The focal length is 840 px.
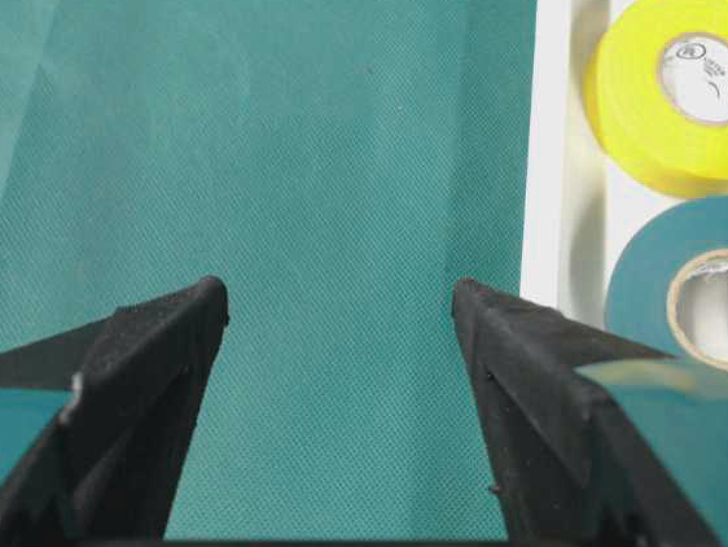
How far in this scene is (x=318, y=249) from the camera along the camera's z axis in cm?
26.9

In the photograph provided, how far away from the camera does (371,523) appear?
0.247 metres

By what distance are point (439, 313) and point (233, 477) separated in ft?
0.267

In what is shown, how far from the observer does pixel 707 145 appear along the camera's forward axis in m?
0.277

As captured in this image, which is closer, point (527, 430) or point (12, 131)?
point (527, 430)

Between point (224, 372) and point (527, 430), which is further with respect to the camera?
point (224, 372)

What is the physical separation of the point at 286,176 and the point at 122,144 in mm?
53

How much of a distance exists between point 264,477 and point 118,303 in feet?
0.223

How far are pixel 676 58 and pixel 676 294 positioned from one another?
0.099 metres

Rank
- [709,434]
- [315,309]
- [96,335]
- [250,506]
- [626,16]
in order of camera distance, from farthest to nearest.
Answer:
1. [626,16]
2. [315,309]
3. [250,506]
4. [96,335]
5. [709,434]

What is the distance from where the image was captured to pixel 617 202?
0.289 m

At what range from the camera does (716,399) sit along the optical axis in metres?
0.089

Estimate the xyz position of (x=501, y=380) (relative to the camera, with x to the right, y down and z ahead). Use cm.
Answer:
(2.0, 1.6, 12.4)

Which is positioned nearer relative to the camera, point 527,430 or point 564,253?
point 527,430

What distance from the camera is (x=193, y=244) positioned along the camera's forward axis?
26.3cm

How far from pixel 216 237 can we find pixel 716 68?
7.34 inches

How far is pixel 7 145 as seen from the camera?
0.262m

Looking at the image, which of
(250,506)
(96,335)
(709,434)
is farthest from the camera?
(250,506)

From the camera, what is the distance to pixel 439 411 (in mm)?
260

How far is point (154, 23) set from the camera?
283 mm

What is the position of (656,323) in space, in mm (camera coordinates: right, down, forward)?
(87, 15, 251)

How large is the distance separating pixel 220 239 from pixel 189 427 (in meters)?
0.135

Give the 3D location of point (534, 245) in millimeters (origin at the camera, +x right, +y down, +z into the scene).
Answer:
(50, -8, 248)
